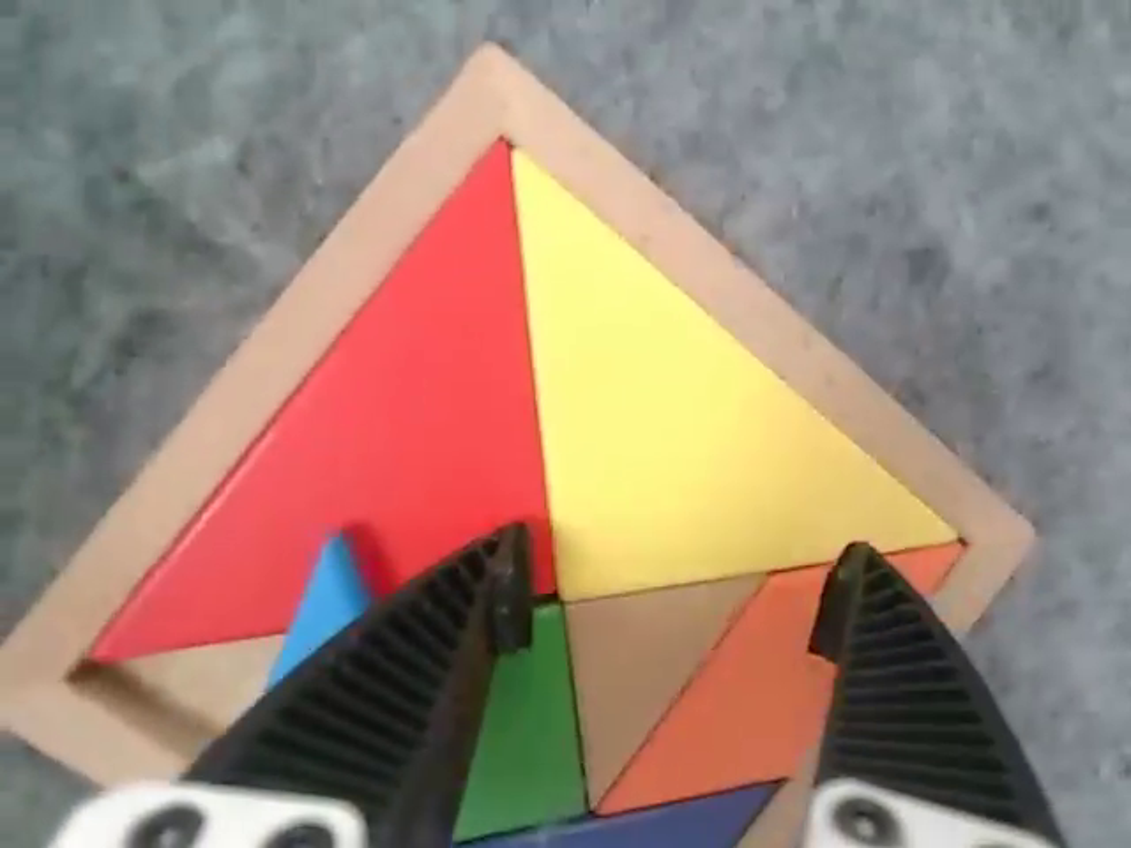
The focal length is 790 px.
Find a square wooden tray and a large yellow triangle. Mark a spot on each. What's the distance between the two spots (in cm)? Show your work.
Square wooden tray: at (370, 235), depth: about 12.1 cm
Large yellow triangle: at (672, 426), depth: about 12.7 cm
Gap in the image plane: about 5.5 cm
Depth gap = 12.7 - 12.1 = 0.6 cm
Straight-line distance = sqrt(gap in the image plane^2 + depth gap^2) = sqrt(5.5^2 + 0.6^2) = 5.5 cm
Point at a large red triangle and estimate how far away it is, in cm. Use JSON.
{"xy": [391, 426], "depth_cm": 12.2}
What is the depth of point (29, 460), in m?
0.12
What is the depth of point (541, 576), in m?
0.13
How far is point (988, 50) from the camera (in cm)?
13.7
